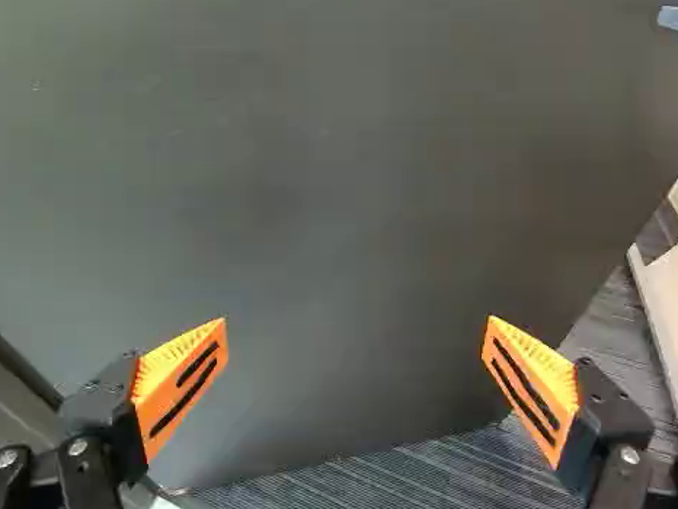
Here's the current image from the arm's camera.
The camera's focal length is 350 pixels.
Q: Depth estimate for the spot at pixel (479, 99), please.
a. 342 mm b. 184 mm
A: a
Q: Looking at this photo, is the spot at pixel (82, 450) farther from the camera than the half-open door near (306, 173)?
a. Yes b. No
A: b
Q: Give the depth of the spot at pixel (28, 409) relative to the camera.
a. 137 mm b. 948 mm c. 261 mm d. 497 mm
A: d
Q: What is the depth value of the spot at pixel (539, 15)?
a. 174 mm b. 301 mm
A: b
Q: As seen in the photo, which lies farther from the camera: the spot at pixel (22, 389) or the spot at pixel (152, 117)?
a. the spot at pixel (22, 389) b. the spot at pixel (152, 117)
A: a
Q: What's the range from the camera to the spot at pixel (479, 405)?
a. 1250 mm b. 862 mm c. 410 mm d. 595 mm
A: b
